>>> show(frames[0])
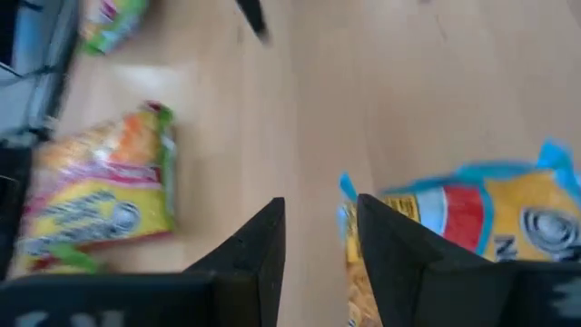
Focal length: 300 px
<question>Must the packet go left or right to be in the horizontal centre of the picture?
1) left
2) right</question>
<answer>2</answer>
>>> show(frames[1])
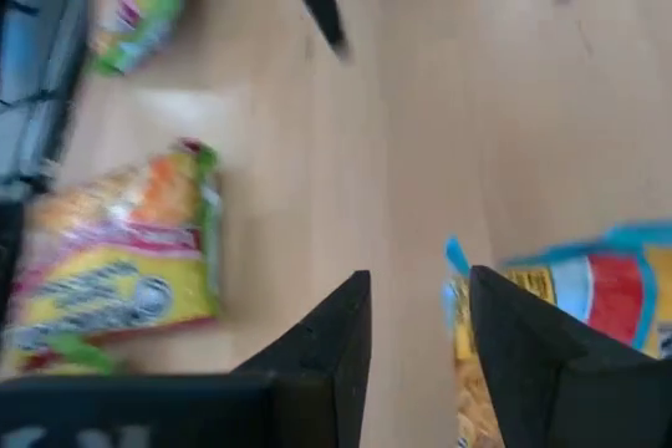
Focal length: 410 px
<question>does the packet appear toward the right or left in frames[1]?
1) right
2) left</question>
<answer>2</answer>
